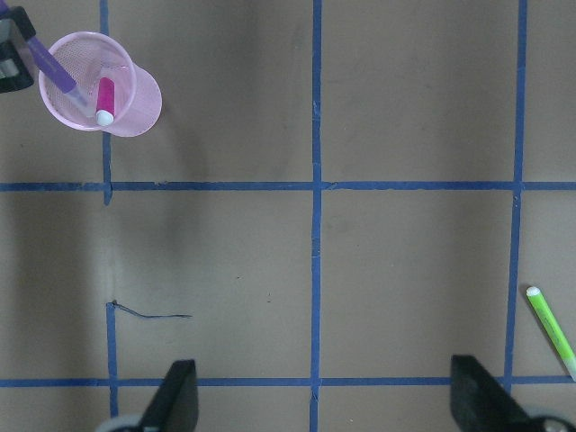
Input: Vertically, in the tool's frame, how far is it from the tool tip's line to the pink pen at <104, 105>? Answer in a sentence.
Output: That's 14 cm up, gripper frame.
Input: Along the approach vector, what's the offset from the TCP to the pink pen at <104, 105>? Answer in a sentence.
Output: I'd say 25 cm.
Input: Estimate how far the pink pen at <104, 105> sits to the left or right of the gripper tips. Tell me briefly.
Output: 19 cm to the left, more or less.
